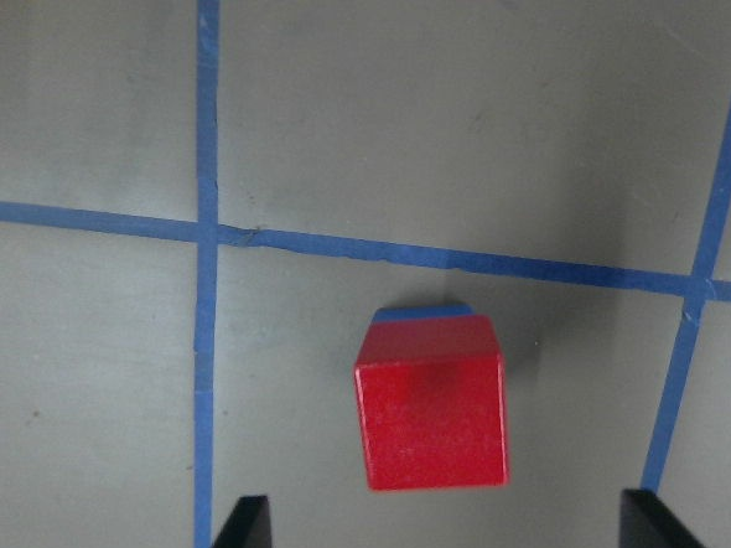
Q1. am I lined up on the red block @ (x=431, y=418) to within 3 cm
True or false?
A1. True

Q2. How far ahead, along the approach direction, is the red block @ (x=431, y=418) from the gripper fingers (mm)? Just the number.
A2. 34

